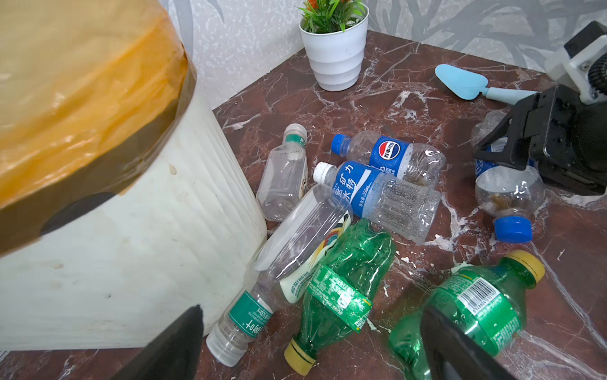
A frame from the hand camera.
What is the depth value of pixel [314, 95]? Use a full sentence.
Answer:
Along the camera's viewing axis, pixel [314, 95] is 49.7 centimeters out.
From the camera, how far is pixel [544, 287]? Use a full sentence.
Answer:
Pixel [544, 287] is at a depth of 23.4 centimeters.
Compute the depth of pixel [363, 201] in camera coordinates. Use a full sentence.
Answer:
Seen from the camera, pixel [363, 201] lies at a depth of 27.3 centimeters.
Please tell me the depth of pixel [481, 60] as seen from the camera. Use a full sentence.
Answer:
Pixel [481, 60] appears at a camera distance of 45.1 centimeters.
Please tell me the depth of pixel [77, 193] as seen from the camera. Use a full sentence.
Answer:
Pixel [77, 193] appears at a camera distance of 10.3 centimeters.
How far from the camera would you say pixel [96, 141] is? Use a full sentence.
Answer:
Pixel [96, 141] lies at roughly 10.1 centimeters from the camera.
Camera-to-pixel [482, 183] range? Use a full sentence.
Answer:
Pixel [482, 183] lies at roughly 25.2 centimeters from the camera.
